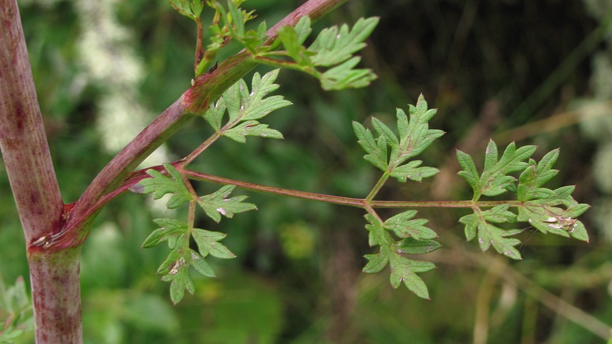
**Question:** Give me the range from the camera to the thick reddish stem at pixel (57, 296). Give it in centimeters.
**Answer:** 23.7 centimeters

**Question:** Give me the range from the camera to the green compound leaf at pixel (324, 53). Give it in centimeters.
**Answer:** 22.0 centimeters

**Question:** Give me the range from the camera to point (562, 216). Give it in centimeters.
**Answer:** 24.8 centimeters

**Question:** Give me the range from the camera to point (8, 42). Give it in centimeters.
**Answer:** 21.8 centimeters

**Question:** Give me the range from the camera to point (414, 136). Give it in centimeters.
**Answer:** 26.1 centimeters

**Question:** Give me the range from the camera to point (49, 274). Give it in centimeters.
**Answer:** 23.5 centimeters

